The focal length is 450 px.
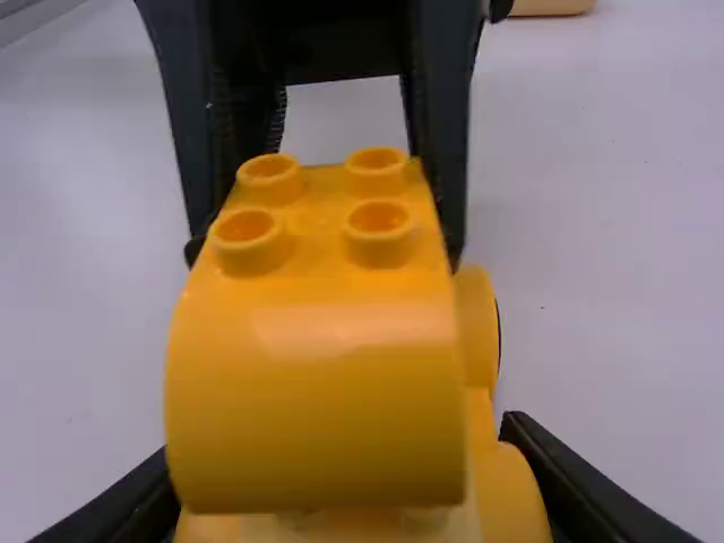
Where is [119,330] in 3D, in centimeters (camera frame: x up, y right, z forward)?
(-1.7, -7.6, 13.6)

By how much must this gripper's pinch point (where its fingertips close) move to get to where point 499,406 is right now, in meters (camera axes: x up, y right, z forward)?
(0.002, 0.034, 0.018)

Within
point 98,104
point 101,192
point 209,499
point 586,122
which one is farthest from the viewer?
point 98,104

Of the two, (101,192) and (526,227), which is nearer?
(526,227)

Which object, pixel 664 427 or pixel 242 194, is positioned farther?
pixel 664 427

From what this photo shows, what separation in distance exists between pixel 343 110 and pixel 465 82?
7.47 inches

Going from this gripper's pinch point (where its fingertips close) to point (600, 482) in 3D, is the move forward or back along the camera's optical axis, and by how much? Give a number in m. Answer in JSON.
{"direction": "back", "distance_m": 0.032}

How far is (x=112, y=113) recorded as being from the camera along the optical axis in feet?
0.84

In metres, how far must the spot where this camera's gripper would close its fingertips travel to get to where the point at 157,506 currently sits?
0.04

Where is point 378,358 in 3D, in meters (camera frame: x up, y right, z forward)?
(-0.009, 0.002, 0.047)

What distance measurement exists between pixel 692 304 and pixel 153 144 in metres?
0.24

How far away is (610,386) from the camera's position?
116 mm

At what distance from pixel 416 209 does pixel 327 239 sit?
0.53 inches

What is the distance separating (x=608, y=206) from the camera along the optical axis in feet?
0.57

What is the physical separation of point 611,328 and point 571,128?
0.13 metres

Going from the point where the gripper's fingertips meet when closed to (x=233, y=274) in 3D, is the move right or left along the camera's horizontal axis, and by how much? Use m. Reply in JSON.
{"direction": "left", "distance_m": 0.017}

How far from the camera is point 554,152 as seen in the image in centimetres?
20.5

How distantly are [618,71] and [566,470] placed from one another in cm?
29.3

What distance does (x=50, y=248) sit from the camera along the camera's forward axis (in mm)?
167

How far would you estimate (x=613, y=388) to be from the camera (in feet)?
0.38

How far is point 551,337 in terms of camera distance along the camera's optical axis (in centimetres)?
12.8

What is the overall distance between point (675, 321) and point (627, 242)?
0.04m

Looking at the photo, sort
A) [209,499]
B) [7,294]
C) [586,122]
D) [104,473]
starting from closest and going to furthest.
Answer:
[209,499] < [104,473] < [7,294] < [586,122]

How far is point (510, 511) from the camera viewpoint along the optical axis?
0.06m

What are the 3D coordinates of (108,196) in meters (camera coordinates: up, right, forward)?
(0.035, -0.112, 0.192)

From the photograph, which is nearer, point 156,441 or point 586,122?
point 156,441

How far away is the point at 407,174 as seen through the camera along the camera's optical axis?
0.07m
